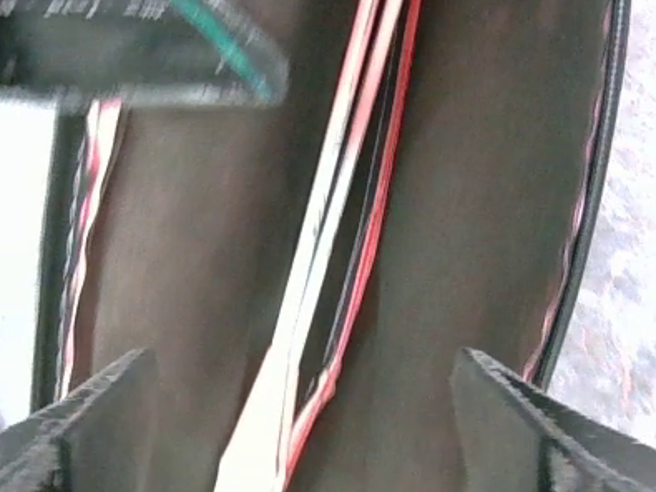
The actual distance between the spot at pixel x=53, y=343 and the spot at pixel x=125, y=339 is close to 2.1 cm.
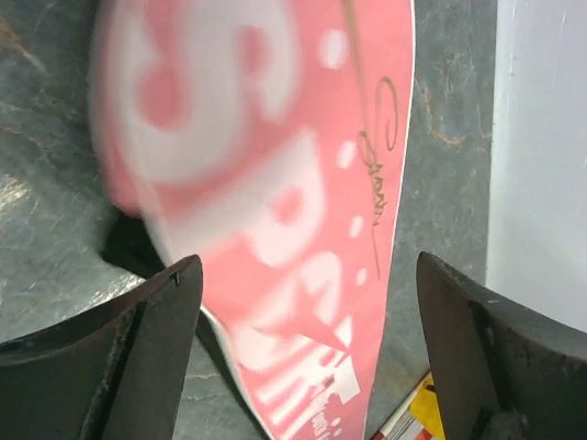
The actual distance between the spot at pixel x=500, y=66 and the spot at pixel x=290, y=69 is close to 31.6 cm.
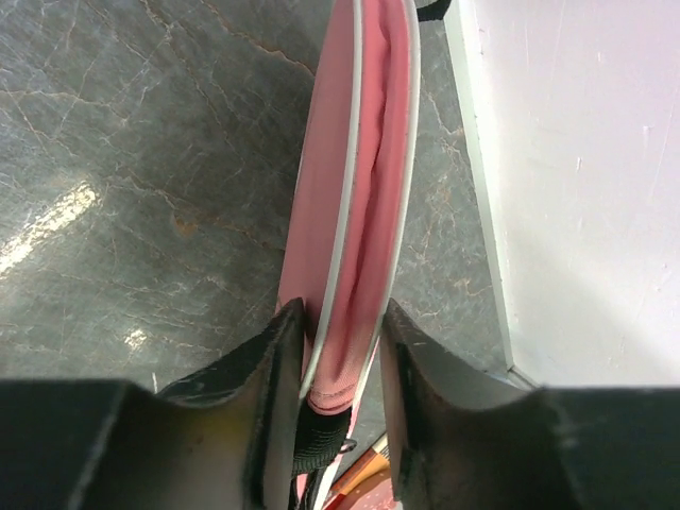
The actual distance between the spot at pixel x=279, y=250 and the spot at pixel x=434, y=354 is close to 27.7 cm.
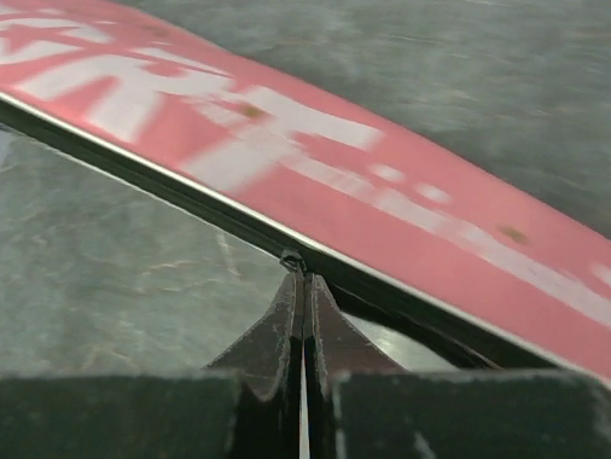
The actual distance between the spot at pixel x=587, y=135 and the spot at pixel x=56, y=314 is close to 49.1 cm.
